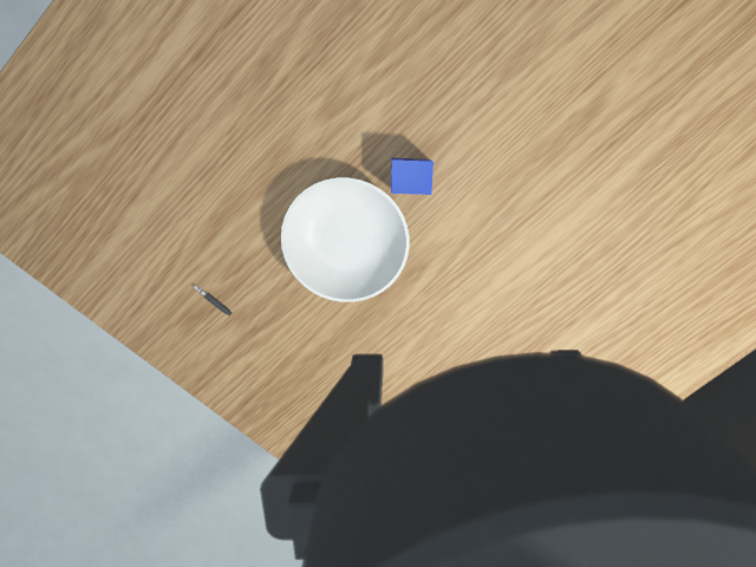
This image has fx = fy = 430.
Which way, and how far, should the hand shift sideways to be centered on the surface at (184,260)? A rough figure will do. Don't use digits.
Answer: Twenty-four centimetres to the left
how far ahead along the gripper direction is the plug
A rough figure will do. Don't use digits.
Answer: Thirty centimetres
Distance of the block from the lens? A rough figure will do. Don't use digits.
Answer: Thirty-nine centimetres
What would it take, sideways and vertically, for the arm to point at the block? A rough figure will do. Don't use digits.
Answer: One centimetre to the left, then four centimetres up
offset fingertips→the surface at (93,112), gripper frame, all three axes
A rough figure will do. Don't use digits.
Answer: Thirty centimetres to the left, then nine centimetres up, then thirty centimetres forward
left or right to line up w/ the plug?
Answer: Left
